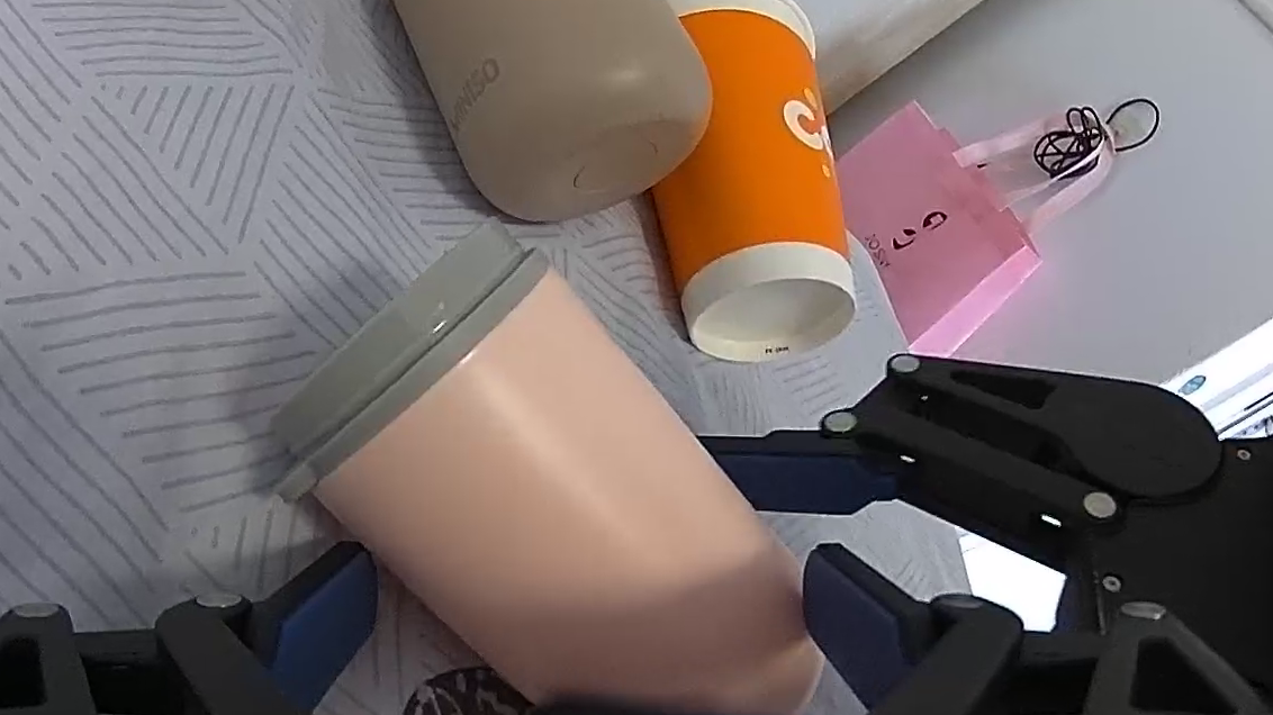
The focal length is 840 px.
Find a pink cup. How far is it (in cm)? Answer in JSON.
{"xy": [481, 434], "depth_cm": 12.4}
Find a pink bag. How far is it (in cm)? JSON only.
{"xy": [944, 216], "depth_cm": 94.0}
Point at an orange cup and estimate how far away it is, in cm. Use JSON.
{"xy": [750, 211], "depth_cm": 26.4}
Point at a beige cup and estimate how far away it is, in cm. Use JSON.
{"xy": [569, 84], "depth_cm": 20.2}
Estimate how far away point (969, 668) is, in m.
0.079
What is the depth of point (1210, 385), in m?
0.716
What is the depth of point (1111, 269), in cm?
81.2
